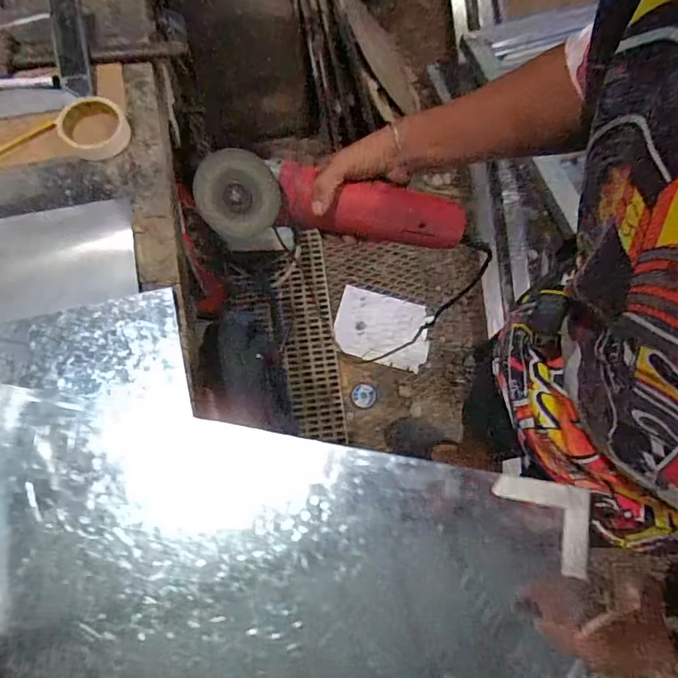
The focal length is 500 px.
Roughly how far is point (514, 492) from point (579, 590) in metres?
0.115

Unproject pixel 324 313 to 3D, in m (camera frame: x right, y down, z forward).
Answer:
(-0.043, -0.075, 1.502)

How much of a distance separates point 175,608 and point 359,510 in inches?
8.80

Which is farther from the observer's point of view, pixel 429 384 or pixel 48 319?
pixel 429 384

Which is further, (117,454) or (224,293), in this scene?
(224,293)

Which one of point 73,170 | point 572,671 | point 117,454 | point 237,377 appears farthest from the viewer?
point 237,377

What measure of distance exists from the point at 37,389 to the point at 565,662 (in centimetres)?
66.6

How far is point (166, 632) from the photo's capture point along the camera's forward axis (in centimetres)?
53.6

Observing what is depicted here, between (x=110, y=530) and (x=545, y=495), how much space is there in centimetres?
49.0

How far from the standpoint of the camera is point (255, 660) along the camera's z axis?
53.2cm

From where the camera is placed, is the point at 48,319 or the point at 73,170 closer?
the point at 48,319

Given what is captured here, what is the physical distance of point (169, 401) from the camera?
61.6cm

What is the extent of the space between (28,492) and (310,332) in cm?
97.4

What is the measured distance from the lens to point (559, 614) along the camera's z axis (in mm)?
533

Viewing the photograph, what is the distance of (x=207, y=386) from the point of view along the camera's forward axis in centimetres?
136.0

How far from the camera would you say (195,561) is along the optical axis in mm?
556

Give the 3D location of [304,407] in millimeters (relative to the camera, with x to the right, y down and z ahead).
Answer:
(-100, 196, 1441)

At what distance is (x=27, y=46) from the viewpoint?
2.477 feet

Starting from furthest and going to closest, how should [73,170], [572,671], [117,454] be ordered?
[73,170], [117,454], [572,671]

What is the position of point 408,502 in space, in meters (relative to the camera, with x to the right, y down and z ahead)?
(0.079, 0.188, 0.578)

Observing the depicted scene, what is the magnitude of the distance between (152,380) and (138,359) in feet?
0.107

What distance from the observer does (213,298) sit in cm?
141.5

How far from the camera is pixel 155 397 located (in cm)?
61.8
